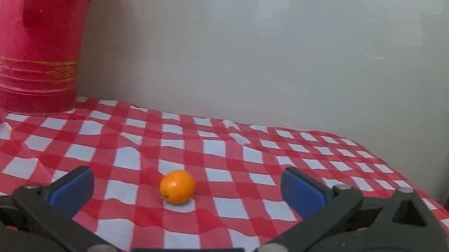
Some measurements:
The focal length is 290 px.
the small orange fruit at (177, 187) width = 3.3 cm
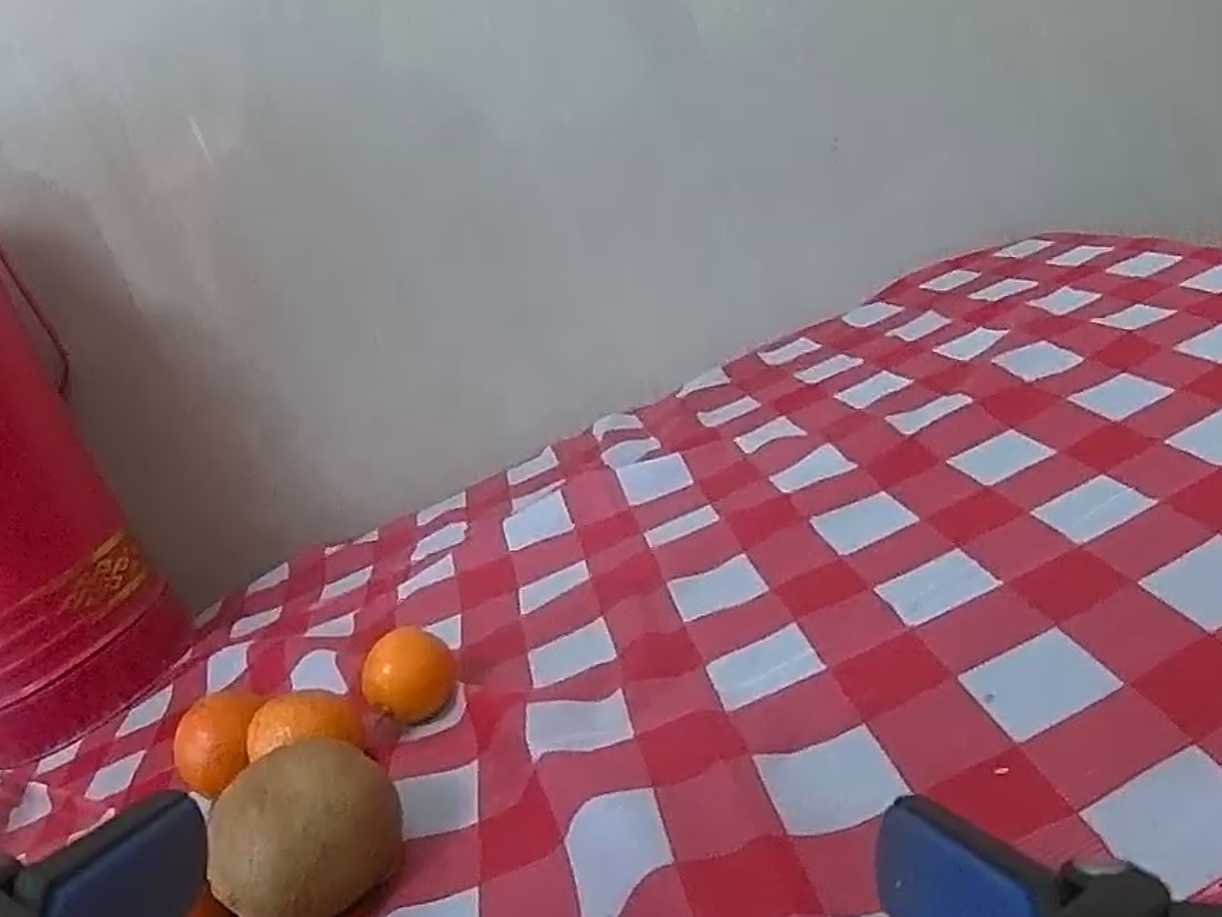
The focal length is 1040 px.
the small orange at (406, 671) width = 3.2 cm
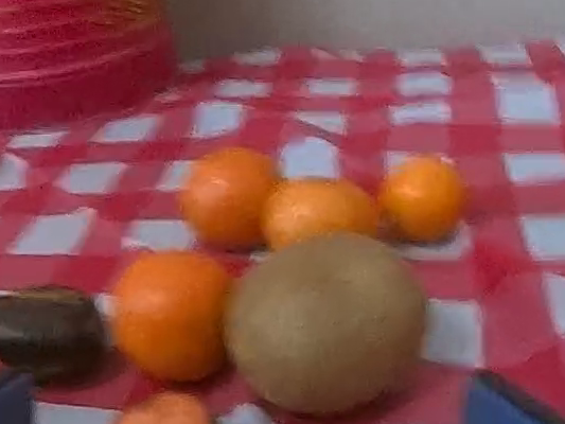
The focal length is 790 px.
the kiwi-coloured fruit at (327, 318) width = 5.3 cm
